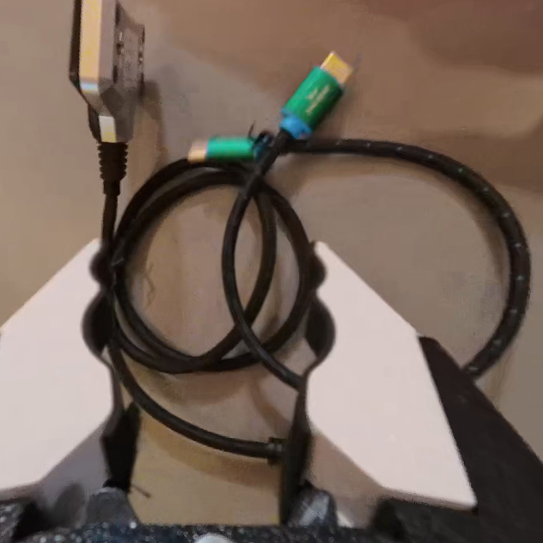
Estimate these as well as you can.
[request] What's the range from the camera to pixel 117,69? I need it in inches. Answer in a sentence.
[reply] Pixel 117,69 is at a depth of 6.8 in.
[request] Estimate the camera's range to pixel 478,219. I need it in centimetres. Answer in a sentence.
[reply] Seen from the camera, pixel 478,219 lies at a depth of 20.1 cm.
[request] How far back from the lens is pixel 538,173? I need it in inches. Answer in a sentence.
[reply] Pixel 538,173 sits 7.7 in from the camera.
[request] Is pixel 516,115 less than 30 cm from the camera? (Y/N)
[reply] Y
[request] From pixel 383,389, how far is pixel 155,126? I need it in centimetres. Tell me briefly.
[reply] Straight-line distance, pixel 383,389 to pixel 155,126: 21.9 cm.
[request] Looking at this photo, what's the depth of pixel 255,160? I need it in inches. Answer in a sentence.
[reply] Looking through the camera, pixel 255,160 is about 8.3 in away.
